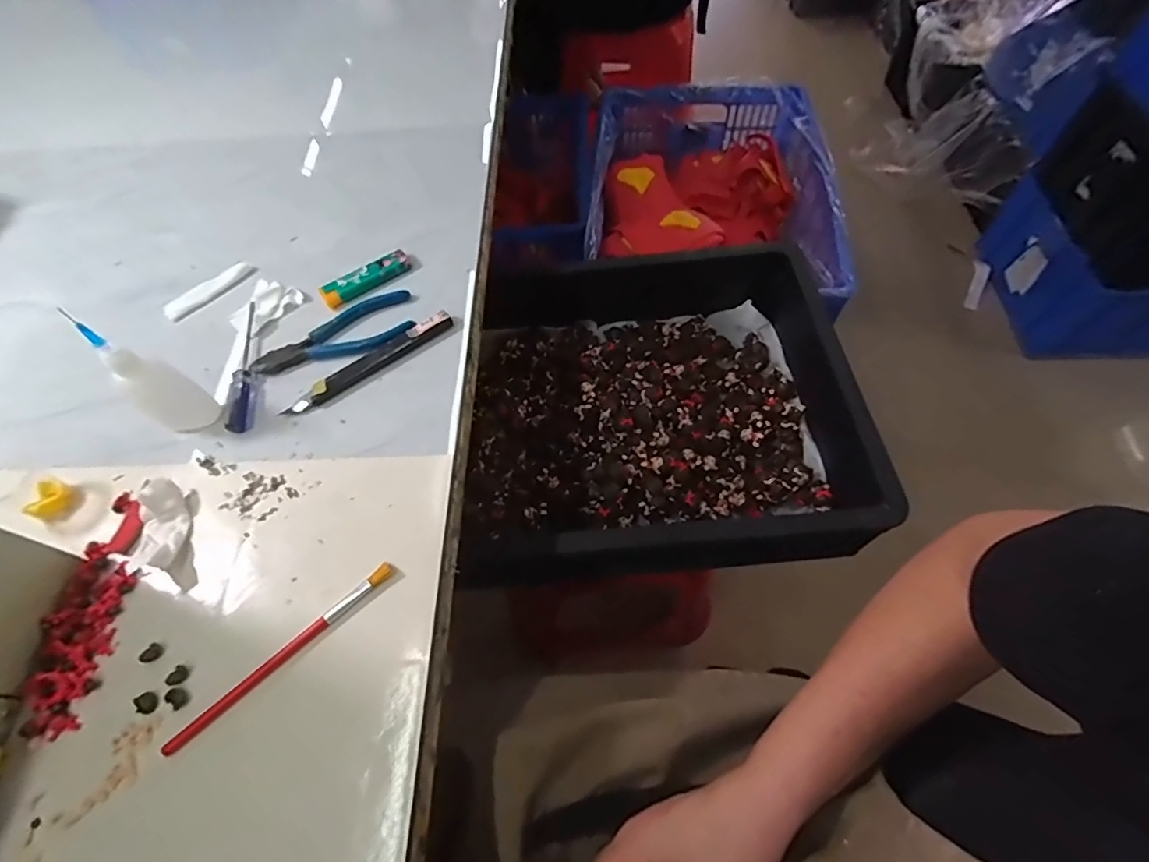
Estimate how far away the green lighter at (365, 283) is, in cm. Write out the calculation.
Edges: (324, 300), (408, 256)
Real span across the line of sight: about 8.2 cm
Span in pixels = sqrt((408 - 324)^2 + (300 - 256)^2) = 95 px
Focal length: about 530 px
Distance from the camera = focal length * real span / span in pixels = 530 * 8.2 / 95 = 45.7 cm
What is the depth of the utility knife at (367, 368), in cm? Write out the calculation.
Edges: (281, 414), (450, 316)
Real span across the line of sight: about 15.2 cm
Span in pixels = sqrt((450 - 281)^2 + (414 - 316)^2) = 195 px
Distance from the camera = focal length * real span / span in pixels = 530 * 15.2 / 195 = 41.3 cm
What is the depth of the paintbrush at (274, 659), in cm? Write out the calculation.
Edges: (164, 756), (393, 565)
Real span across the line of sight: about 17.5 cm
Span in pixels = sqrt((393 - 164)^2 + (756 - 565)^2) = 298 px
Distance from the camera = focal length * real span / span in pixels = 530 * 17.5 / 298 = 31.1 cm
